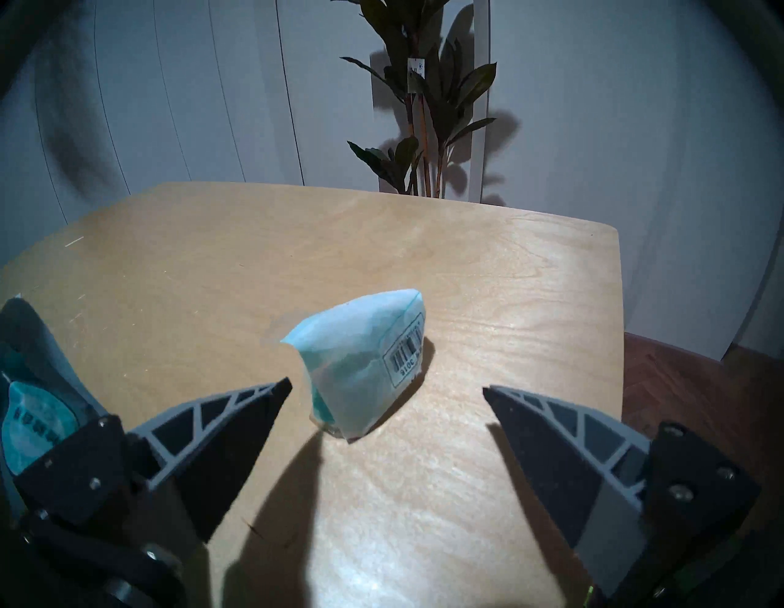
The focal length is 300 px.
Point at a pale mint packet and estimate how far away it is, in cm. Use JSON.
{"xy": [360, 349], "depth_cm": 11.7}
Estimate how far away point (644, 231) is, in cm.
113.3
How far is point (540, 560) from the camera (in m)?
0.088
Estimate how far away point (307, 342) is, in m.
0.102
